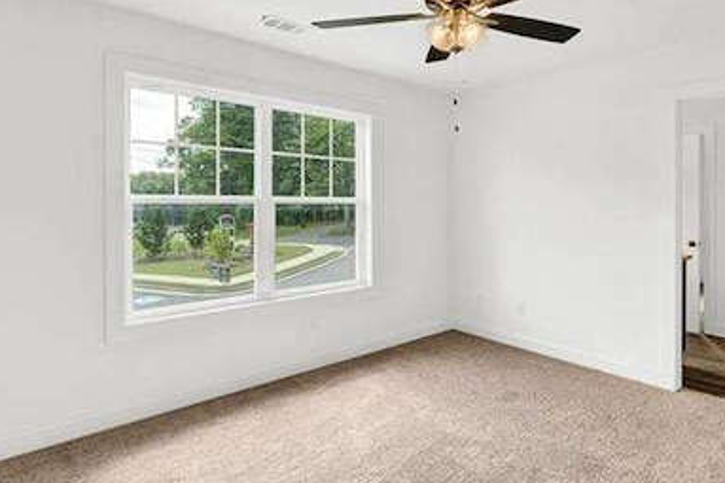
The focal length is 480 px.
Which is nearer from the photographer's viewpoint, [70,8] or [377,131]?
[70,8]

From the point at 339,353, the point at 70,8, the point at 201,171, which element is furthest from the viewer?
the point at 339,353

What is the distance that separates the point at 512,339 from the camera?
444cm

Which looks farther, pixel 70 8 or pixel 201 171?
pixel 201 171

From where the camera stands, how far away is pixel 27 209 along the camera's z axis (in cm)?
289

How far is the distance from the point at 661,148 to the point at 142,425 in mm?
3898

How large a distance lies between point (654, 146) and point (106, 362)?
12.8 feet

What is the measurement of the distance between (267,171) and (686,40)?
318 centimetres

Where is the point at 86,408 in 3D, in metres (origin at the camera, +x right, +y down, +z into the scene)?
(-1.55, 0.94, 3.14)

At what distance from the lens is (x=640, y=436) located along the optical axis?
2.67 metres

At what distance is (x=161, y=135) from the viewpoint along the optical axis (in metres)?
3.39

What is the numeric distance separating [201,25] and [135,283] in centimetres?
172

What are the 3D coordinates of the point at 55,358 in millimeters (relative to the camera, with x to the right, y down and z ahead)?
(-1658, 630, 3031)

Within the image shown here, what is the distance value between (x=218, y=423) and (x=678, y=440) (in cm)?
269

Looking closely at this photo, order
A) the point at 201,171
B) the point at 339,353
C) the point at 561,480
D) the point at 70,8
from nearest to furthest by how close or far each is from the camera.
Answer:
1. the point at 561,480
2. the point at 70,8
3. the point at 201,171
4. the point at 339,353

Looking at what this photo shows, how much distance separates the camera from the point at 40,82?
2.87 metres

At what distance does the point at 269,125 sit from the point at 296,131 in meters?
0.27

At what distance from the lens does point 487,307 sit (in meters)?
4.68

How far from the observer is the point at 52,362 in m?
3.02

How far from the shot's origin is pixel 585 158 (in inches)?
146

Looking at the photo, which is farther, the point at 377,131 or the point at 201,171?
the point at 377,131

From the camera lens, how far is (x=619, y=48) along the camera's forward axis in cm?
322

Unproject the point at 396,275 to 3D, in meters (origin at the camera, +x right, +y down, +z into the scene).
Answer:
(0.36, 0.31, 4.61)
